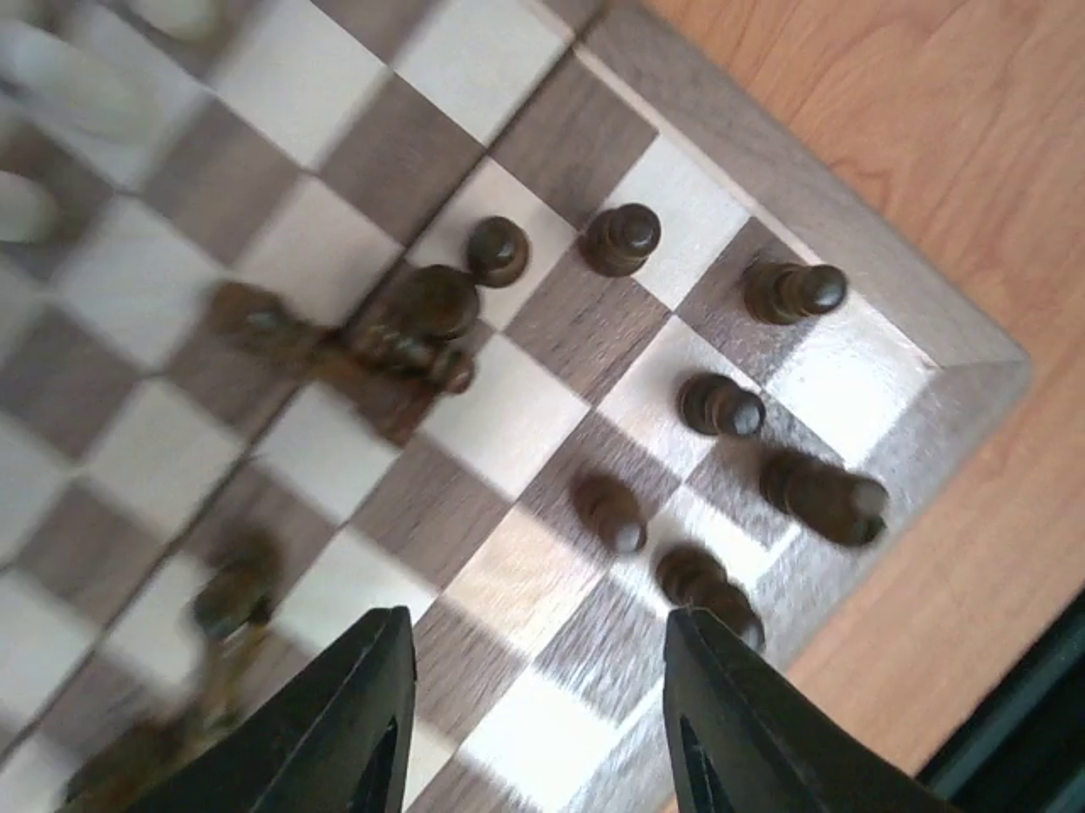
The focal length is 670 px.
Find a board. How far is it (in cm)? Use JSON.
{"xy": [333, 143], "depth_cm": 15.4}
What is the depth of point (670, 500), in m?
0.17
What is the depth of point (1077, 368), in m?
0.20
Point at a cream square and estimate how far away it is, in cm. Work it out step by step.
Location: (517, 414)
Opposite edges: (467, 464), (543, 369)
Span in pixels = sqrt((543 - 467)^2 + (464 - 369)^2) = 122 px
True span: about 3.0 cm
Depth = focal length * true span / span in pixels = 670 * 3.0 / 122 = 16.5 cm
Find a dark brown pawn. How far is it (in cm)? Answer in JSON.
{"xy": [714, 405], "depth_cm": 14.3}
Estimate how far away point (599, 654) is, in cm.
17.2
